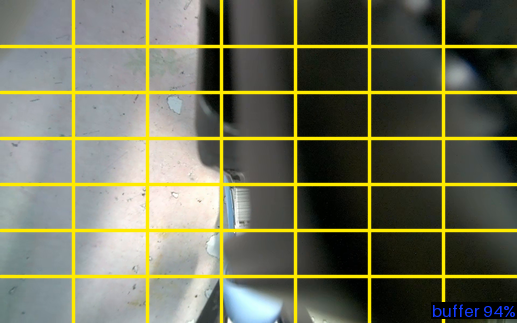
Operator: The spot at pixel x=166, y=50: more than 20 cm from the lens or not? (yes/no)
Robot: no
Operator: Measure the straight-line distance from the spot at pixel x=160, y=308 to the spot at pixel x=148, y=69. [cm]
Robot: roughly 16 cm
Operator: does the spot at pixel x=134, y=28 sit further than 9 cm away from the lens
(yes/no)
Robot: yes
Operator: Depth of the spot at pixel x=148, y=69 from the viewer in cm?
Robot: roughly 13 cm
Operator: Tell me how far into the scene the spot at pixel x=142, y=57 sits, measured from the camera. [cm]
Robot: roughly 13 cm
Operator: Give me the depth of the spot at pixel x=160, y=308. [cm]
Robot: roughly 12 cm
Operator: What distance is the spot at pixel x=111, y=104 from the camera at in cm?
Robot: roughly 12 cm
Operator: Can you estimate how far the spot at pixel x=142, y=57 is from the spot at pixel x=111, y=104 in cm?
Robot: roughly 4 cm
